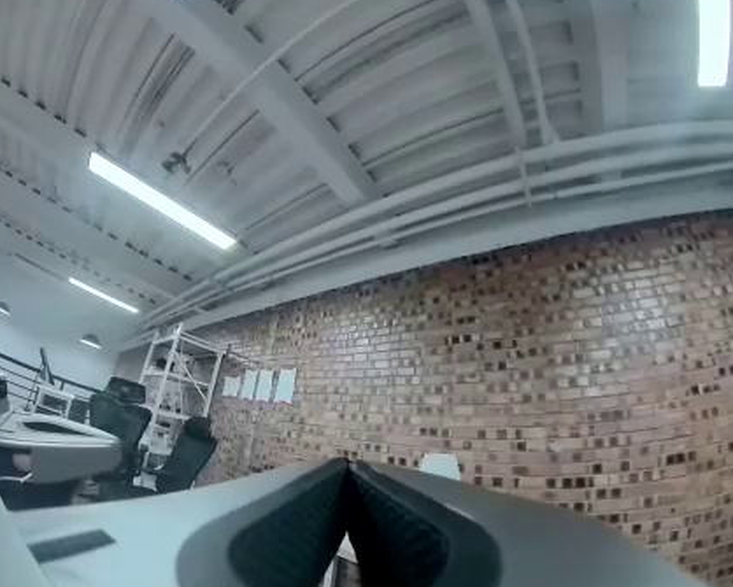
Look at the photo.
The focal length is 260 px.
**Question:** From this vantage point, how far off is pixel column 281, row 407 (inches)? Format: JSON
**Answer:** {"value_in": 74.7}

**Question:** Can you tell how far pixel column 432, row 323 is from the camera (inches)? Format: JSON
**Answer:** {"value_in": 63.1}

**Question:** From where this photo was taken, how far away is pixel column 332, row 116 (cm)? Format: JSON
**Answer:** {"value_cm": 150.3}

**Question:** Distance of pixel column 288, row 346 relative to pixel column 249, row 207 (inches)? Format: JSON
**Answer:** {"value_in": 50.7}

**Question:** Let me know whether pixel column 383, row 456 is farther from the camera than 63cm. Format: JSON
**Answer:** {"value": true}

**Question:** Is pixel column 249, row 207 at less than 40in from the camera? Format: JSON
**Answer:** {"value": false}

